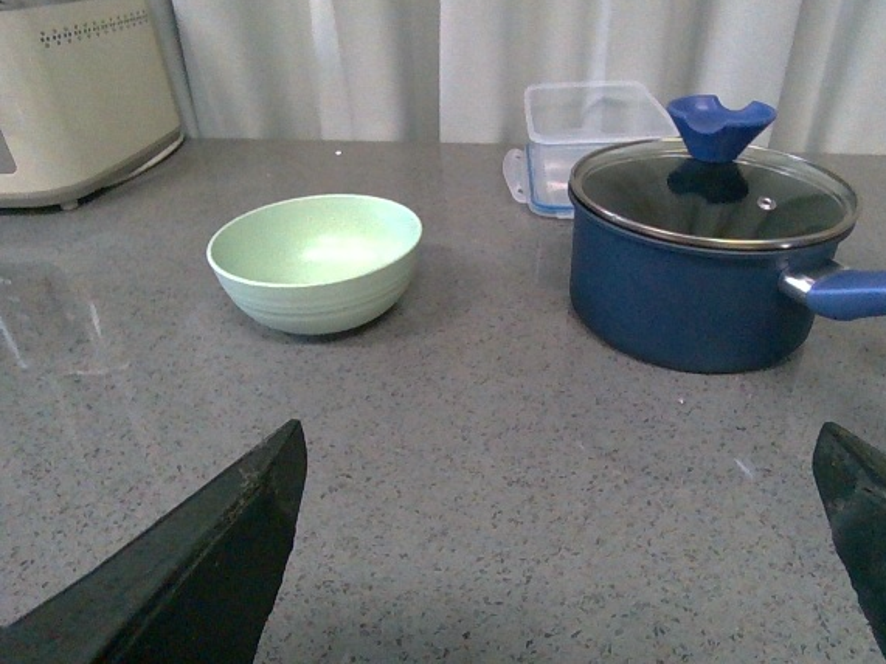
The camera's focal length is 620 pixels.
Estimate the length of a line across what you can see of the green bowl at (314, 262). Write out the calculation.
Physical span ≈ 11.4 cm
Opposite edges: (216, 274), (415, 256)
Apparent span = √((415 − 216)² + (274 − 256)²) = 200 px
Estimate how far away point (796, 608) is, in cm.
23.1
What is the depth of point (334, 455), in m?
0.30
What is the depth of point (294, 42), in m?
0.71
